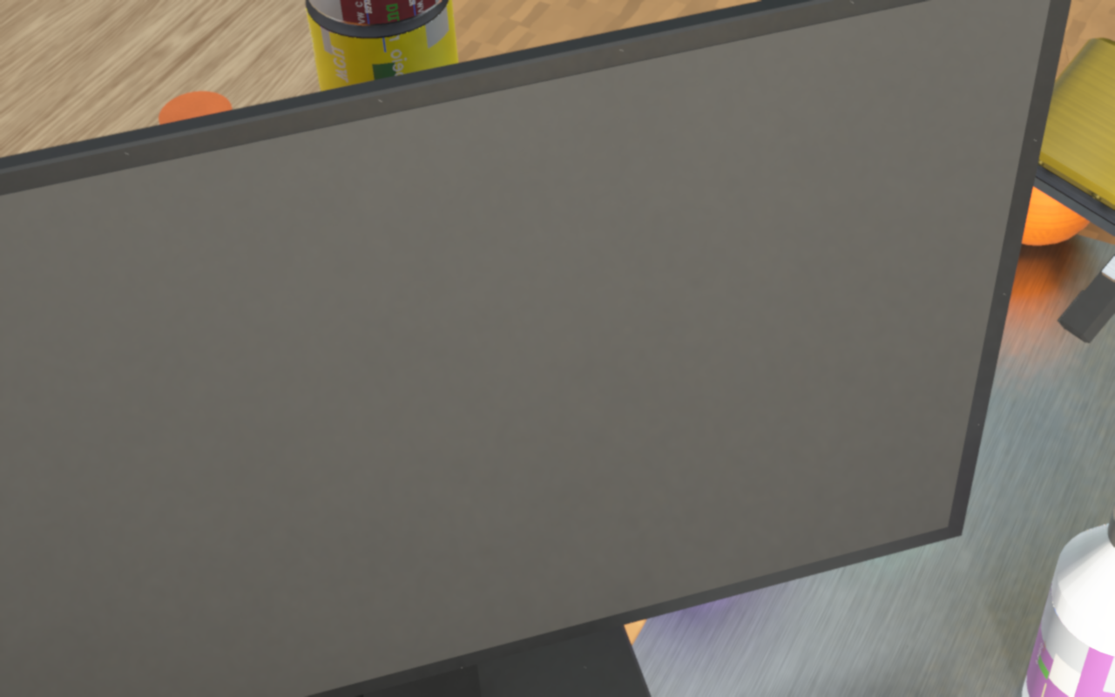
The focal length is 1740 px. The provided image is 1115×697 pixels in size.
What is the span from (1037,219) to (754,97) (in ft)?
1.60

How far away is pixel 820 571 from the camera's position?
32.71 inches

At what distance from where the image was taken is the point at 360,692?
0.79 meters

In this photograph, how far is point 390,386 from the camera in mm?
659

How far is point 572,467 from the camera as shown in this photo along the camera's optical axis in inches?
28.47

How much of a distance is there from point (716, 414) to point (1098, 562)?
188 millimetres

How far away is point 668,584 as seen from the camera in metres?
0.80

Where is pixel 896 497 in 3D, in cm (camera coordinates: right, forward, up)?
(15.7, 80.4, -6.9)

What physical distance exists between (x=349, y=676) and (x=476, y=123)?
0.31 m

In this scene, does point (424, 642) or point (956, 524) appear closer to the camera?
point (424, 642)

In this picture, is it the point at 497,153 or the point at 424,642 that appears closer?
the point at 497,153

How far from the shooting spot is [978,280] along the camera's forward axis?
71.3 centimetres

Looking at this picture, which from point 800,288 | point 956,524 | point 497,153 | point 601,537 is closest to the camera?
point 497,153

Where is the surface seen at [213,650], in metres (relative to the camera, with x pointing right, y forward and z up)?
(-0.146, 0.741, -0.128)

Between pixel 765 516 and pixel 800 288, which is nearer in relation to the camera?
pixel 800 288

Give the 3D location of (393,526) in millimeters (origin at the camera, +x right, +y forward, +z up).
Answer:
(-68, 717, -73)

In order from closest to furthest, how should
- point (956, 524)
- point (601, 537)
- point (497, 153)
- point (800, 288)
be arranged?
point (497, 153), point (800, 288), point (601, 537), point (956, 524)

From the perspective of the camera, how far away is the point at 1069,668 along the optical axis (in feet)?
2.62

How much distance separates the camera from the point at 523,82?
577 millimetres

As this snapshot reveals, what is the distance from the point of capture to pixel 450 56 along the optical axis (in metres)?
0.80

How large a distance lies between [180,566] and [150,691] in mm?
82

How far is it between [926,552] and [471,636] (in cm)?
27.4

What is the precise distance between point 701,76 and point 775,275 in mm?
109
